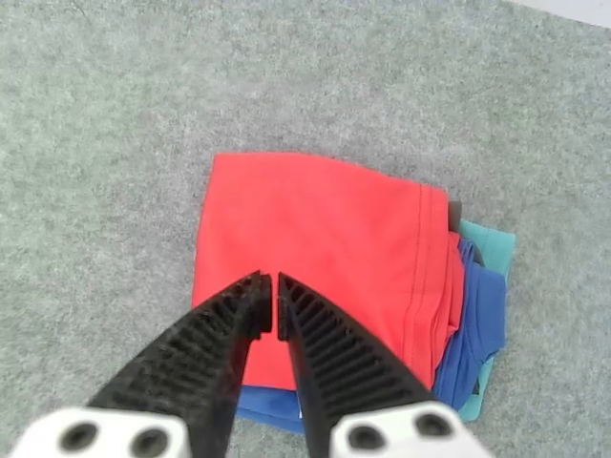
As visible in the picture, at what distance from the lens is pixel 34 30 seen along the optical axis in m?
0.314

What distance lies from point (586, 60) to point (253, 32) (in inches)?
11.89

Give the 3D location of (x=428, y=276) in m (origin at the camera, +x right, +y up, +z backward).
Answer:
(0.079, -0.032, -0.267)

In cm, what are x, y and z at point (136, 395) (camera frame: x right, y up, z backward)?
(-3.1, -3.3, -8.3)

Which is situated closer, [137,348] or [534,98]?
[137,348]

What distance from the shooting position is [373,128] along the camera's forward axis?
0.348 meters

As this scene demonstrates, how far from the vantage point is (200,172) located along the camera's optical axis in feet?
1.044

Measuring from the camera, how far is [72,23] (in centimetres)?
31.9

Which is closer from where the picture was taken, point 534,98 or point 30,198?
point 30,198

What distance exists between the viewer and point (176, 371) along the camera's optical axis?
0.090 metres

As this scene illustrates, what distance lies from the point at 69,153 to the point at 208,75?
0.115m

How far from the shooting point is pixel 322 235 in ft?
0.909

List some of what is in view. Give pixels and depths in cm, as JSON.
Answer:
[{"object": "red shirt", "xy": [315, 229], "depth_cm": 27.8}]

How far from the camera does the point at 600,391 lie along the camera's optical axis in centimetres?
34.6

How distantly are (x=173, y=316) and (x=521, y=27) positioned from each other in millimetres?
383

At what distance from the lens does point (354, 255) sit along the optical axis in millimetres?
274

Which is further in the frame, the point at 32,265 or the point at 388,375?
the point at 32,265
